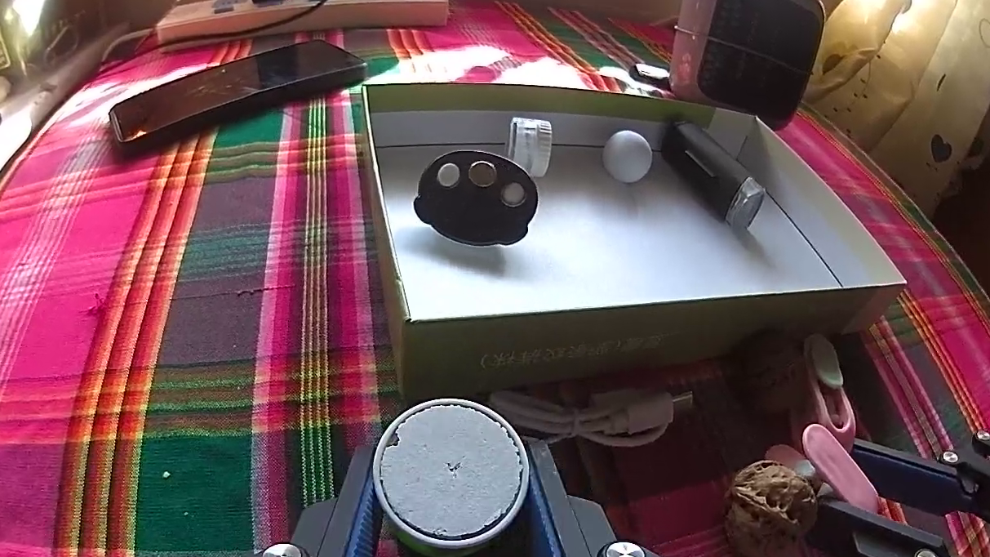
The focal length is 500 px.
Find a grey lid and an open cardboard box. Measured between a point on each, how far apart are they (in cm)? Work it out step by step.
Grey lid: pixel (447, 487), depth ~ 10.3 cm
Open cardboard box: pixel (613, 339), depth ~ 14.2 cm
Gap in the image plane ~ 5.7 cm
Depth gap = 14.2 - 10.3 = 3.9 cm
Straight-line distance = sqrt(gap in the image plane**2 + depth gap**2) = sqrt(5.7**2 + 3.9**2) = 6.9 cm
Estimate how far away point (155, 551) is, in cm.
11.3
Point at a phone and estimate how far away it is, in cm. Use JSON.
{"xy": [237, 91], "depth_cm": 25.3}
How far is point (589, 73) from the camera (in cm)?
33.9
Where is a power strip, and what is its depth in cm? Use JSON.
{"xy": [382, 13], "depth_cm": 36.4}
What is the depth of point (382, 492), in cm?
10.3
